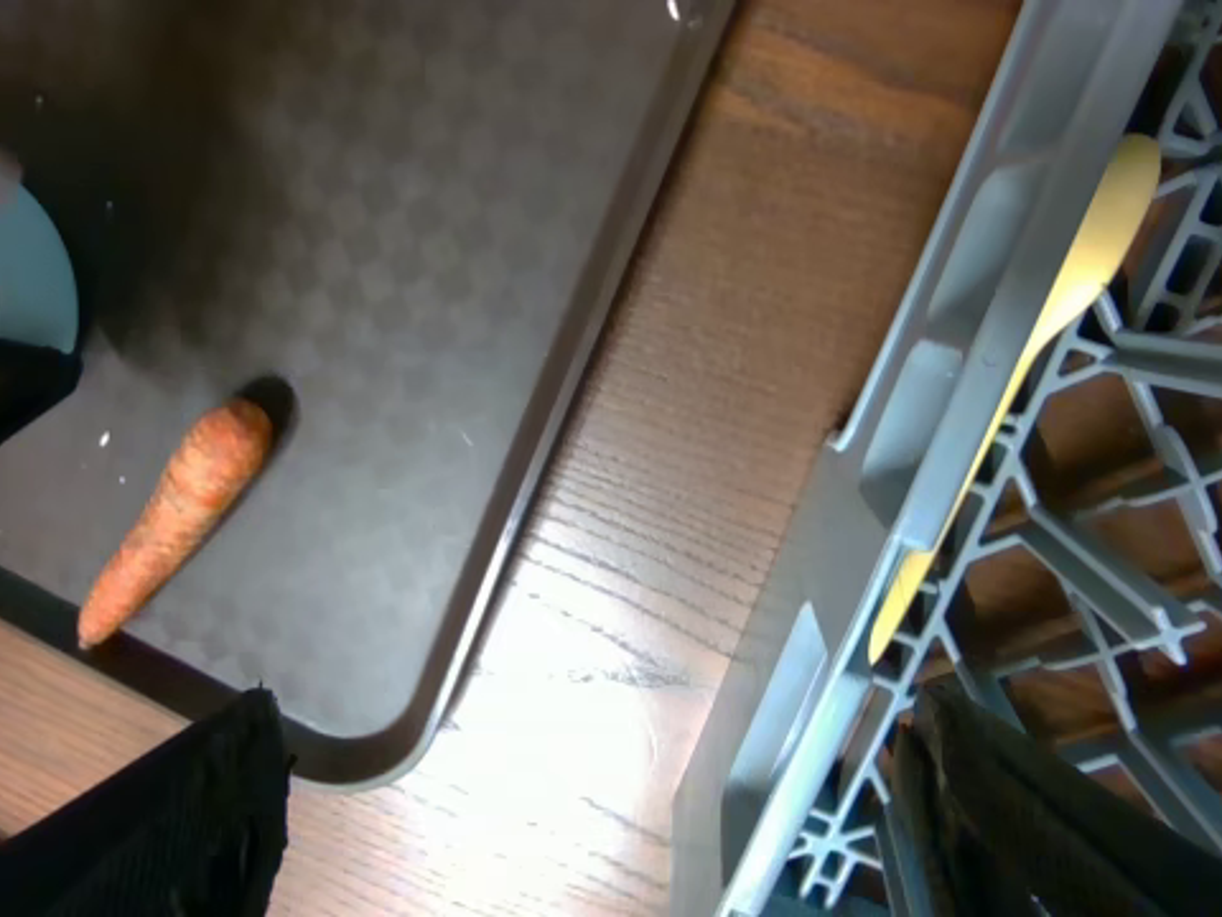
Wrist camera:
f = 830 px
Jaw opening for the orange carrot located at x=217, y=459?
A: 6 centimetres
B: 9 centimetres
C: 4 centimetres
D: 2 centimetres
D
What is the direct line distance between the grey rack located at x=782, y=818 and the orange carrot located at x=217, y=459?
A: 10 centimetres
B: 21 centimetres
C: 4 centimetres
B
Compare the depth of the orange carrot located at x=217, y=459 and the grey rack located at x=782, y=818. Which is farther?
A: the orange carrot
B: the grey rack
A
